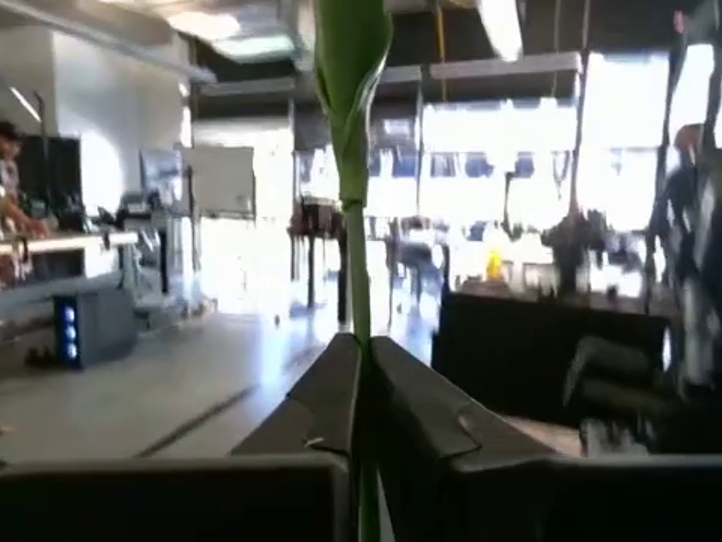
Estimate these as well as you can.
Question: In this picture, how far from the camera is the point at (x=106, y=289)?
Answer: 3.1 m

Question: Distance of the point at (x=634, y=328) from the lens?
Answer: 1.6 m

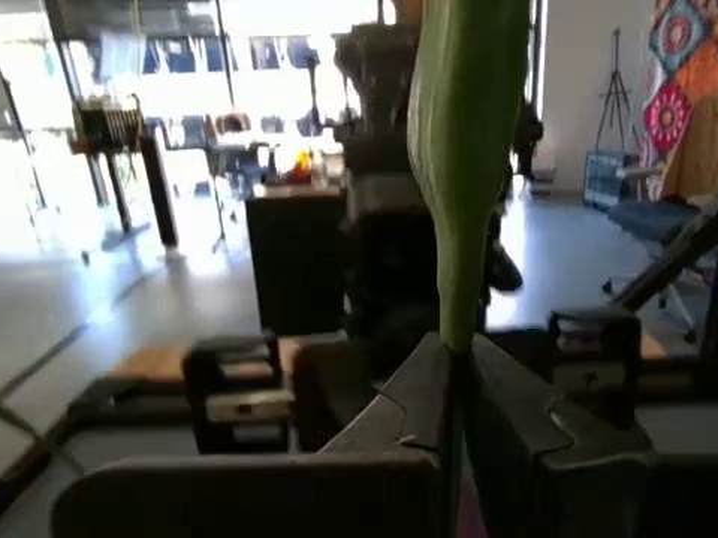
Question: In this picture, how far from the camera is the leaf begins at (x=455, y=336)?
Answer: 0.1 m

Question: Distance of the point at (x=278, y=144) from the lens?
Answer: 3.9 m

